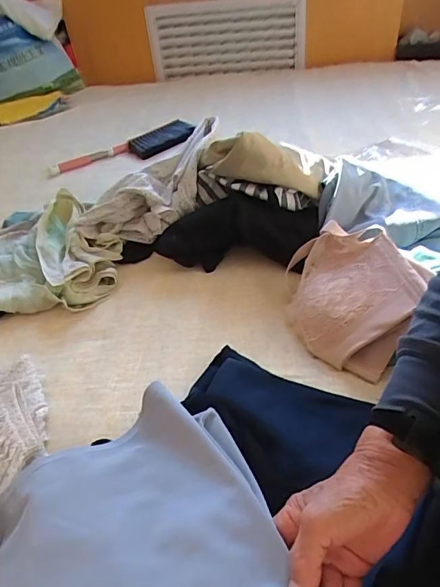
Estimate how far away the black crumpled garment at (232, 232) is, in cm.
81.6
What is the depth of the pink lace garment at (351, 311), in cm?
65.2
